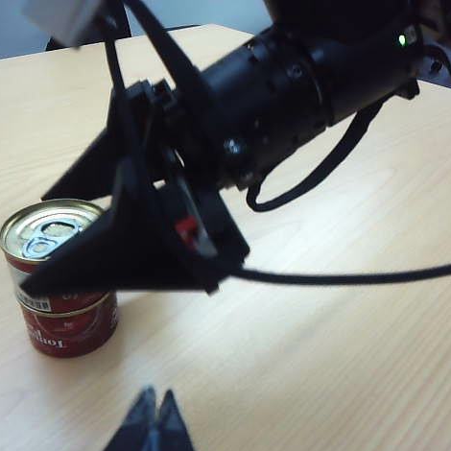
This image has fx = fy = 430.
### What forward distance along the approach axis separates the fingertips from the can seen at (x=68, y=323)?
0.115 metres

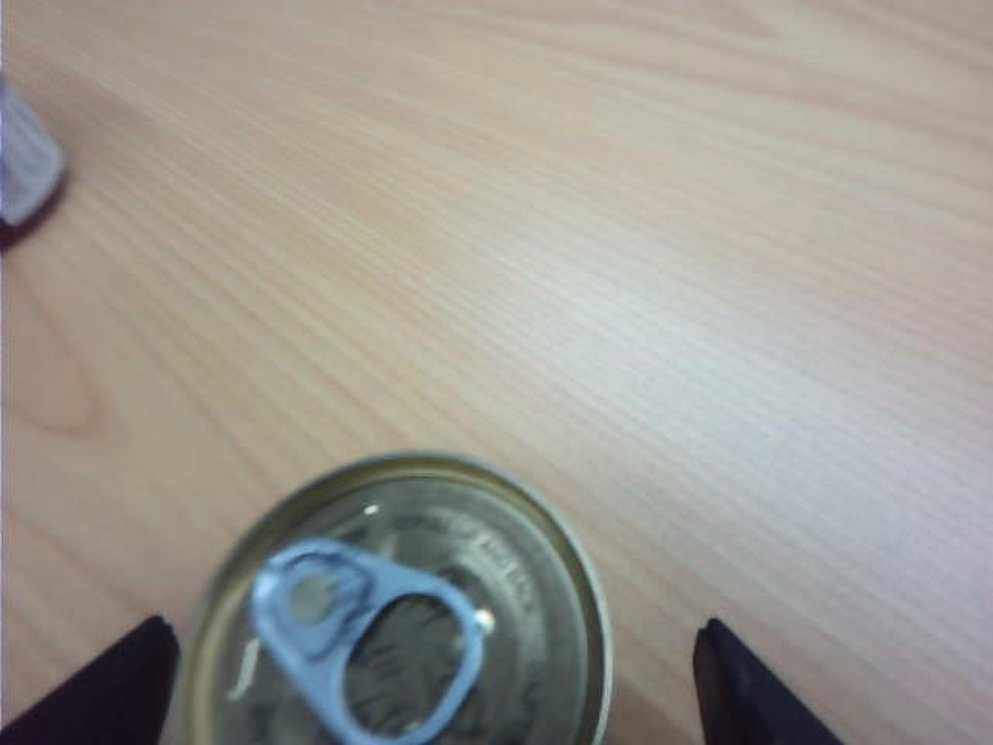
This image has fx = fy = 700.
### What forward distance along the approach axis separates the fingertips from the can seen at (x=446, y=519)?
0.014 metres

